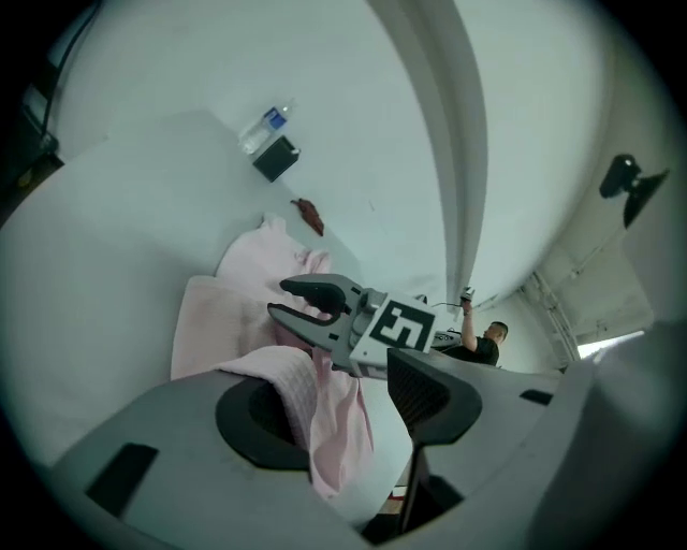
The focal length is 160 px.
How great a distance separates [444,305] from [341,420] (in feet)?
7.554

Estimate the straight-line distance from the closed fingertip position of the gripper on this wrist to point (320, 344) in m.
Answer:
0.074

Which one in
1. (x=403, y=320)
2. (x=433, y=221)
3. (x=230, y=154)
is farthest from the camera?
(x=433, y=221)

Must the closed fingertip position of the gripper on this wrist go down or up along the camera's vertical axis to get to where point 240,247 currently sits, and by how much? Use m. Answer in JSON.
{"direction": "up", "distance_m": 0.098}

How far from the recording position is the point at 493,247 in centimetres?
86.2

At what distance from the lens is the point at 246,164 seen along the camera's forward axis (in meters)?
0.374

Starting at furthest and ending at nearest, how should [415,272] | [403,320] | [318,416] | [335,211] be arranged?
[415,272]
[335,211]
[318,416]
[403,320]

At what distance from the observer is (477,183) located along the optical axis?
529 mm

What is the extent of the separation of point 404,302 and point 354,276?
0.600 meters

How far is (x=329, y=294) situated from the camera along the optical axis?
22.7 centimetres

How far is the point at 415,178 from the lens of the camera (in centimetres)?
60.5

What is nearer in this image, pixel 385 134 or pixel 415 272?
pixel 385 134

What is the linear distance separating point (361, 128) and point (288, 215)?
0.386m

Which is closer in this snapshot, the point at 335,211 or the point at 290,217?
the point at 290,217

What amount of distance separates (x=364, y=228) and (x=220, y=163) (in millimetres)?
643

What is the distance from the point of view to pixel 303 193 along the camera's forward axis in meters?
0.600

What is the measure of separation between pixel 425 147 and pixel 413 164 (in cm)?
8.3

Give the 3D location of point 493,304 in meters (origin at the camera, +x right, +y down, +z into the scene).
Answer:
(2.728, 0.583, 2.384)

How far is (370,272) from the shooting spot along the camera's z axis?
3.628ft

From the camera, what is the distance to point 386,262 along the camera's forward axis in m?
1.051

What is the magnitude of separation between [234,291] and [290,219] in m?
0.336

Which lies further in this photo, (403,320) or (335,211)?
(335,211)

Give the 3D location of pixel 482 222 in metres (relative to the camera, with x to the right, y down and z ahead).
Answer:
(0.682, -0.255, 0.654)

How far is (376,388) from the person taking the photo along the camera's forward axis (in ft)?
1.442

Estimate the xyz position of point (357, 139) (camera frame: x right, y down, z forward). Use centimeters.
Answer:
(3.8, -46.4, 46.3)

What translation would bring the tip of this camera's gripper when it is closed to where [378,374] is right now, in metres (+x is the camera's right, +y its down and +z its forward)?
(0.023, 0.047, 0.034)

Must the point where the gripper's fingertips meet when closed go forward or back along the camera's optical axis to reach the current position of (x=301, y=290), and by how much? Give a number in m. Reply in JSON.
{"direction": "forward", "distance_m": 0.112}
